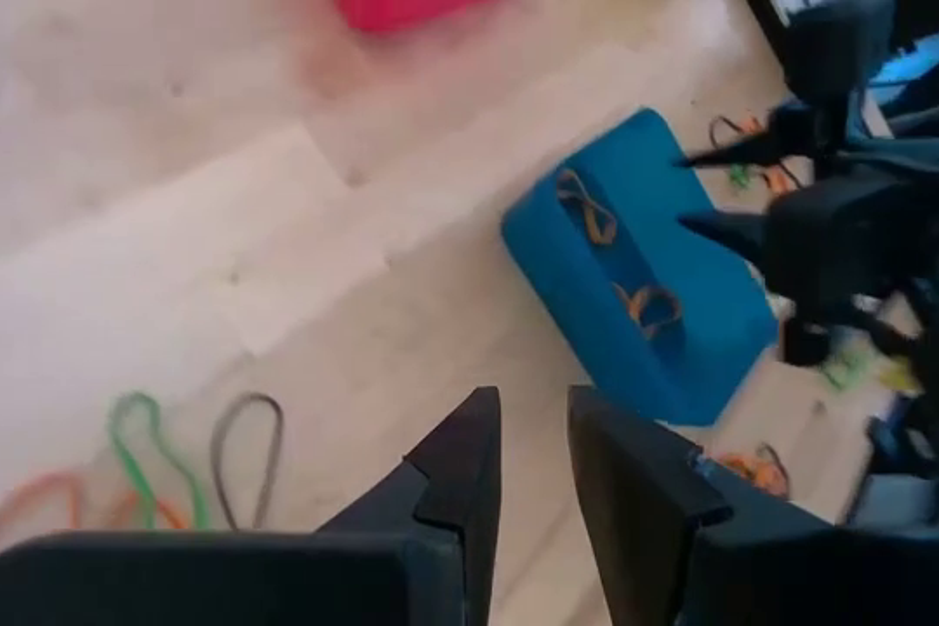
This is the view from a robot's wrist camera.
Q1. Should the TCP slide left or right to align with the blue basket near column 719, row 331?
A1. right

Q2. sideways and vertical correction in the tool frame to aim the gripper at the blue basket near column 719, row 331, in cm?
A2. right by 17.1 / down by 9.8

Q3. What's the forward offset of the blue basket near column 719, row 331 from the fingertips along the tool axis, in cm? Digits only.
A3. 30.0

